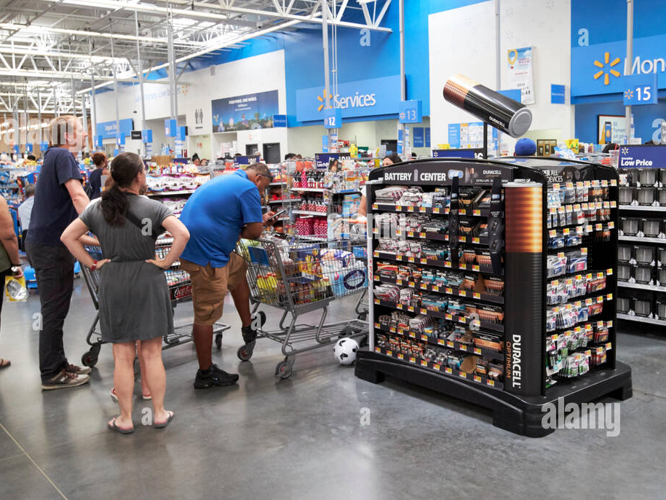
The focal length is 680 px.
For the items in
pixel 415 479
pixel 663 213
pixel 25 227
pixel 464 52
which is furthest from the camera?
pixel 464 52

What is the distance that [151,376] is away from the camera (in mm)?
4298

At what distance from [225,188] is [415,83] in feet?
45.3

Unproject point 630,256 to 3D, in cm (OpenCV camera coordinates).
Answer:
(281, 7, 629)

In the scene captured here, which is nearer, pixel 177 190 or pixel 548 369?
pixel 548 369

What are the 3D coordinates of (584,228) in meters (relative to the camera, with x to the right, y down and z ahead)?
(1.64, -0.14, 4.35)

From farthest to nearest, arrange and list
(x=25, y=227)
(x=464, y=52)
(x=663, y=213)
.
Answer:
(x=464, y=52)
(x=25, y=227)
(x=663, y=213)

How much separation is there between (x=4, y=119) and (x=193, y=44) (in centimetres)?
3121

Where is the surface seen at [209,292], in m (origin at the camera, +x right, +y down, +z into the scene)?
(-0.90, 0.31, 5.05)

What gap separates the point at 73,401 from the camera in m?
4.99

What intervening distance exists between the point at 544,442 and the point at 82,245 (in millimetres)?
3179

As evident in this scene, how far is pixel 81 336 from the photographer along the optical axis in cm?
691

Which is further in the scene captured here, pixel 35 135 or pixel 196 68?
pixel 196 68

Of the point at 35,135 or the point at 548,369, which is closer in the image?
the point at 548,369

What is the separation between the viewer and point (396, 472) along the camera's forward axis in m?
3.59

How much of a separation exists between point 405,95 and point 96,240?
13.4 metres

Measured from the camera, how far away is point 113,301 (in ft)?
13.6

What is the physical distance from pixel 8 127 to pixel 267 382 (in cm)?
3899

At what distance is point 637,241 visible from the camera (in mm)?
6187

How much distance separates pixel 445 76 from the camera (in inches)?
681

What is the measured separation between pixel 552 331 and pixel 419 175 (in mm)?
1398

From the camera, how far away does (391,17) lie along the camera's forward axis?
18.9 metres

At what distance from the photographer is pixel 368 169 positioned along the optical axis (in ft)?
34.1
